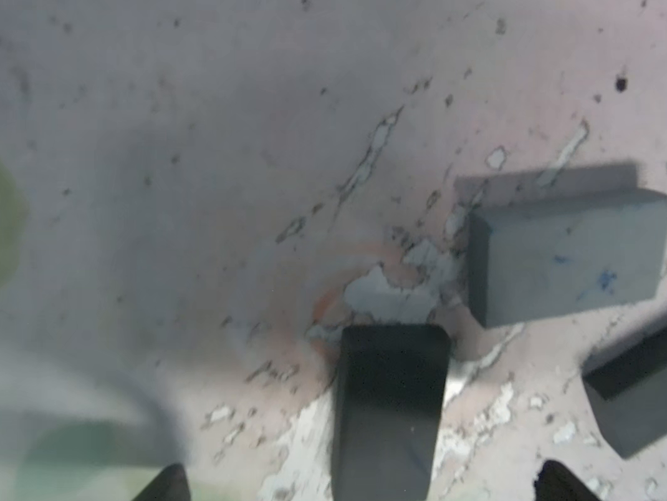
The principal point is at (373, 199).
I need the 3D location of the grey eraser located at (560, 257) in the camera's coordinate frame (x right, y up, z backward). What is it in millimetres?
(43, -5, -90)
